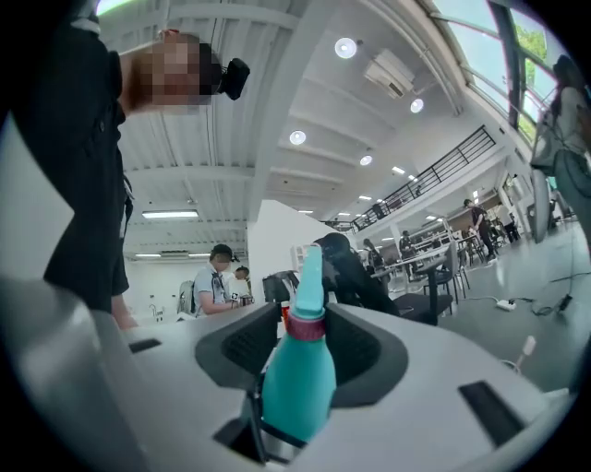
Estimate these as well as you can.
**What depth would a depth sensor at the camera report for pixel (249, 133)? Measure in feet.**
4.8 ft.

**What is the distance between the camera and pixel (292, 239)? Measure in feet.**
13.7 ft.

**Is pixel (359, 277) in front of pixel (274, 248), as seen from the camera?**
Yes.

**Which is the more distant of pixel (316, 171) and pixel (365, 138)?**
Pixel (316, 171).

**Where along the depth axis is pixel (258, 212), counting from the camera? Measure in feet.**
9.4 ft.

